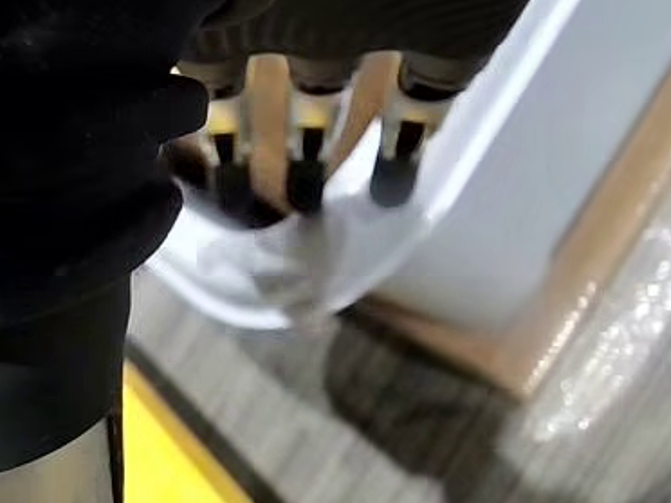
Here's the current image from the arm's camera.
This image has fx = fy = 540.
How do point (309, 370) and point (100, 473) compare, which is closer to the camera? point (100, 473)
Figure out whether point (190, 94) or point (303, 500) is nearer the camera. point (190, 94)
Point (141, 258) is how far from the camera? 67 millimeters
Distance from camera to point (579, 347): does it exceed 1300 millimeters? no
